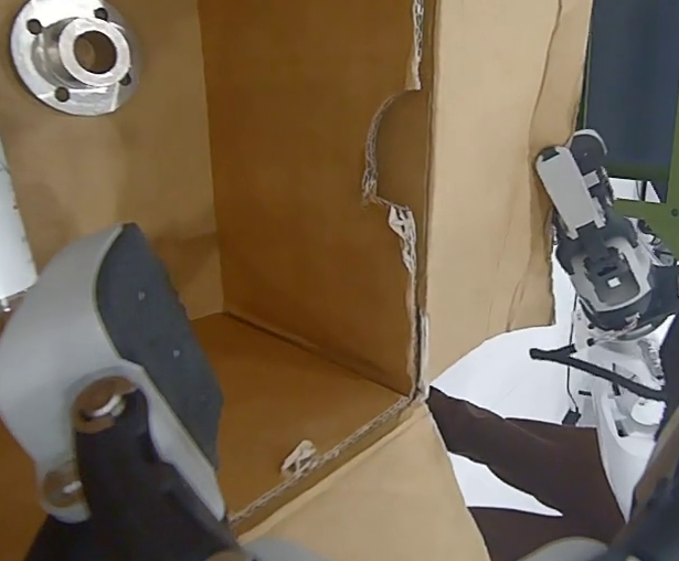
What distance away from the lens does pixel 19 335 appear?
0.296ft

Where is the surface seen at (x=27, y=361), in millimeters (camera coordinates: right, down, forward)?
(-48, 12, 89)

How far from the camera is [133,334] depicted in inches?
3.80

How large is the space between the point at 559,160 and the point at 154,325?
0.251 m

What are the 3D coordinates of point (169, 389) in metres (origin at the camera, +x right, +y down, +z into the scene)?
(-0.029, 0.018, 0.097)

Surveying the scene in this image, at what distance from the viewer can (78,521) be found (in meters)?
0.090

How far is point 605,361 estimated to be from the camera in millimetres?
373

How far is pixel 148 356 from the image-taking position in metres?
0.097

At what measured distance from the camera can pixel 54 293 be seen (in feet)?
0.311

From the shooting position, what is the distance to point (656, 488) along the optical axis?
0.235 ft

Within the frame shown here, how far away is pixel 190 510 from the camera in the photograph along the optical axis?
0.077 m

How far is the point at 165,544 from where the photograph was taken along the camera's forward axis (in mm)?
73

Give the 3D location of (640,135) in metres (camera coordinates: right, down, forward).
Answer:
(0.674, -0.325, 1.077)
